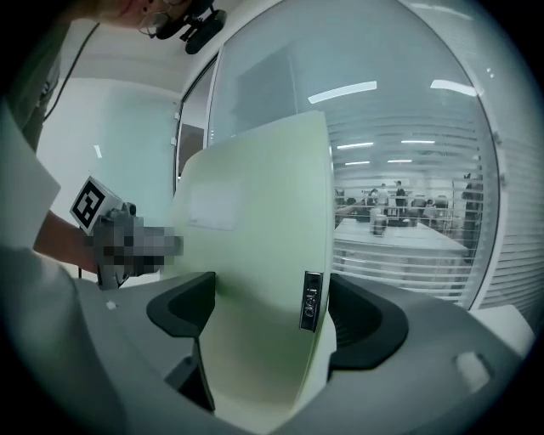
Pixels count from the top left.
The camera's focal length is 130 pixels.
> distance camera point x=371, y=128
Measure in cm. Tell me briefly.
Close to 23 centimetres.
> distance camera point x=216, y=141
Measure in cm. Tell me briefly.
Close to 60 centimetres.
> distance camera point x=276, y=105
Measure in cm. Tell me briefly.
Close to 38 centimetres.
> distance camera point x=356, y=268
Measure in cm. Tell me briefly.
Close to 29 centimetres.
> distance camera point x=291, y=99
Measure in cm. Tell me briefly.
Close to 34 centimetres.
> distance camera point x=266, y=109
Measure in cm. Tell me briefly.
Close to 40 centimetres.
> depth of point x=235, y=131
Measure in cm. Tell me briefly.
Close to 51 centimetres.
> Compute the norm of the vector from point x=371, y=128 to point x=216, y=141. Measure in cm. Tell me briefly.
About 67 centimetres, straight-line.
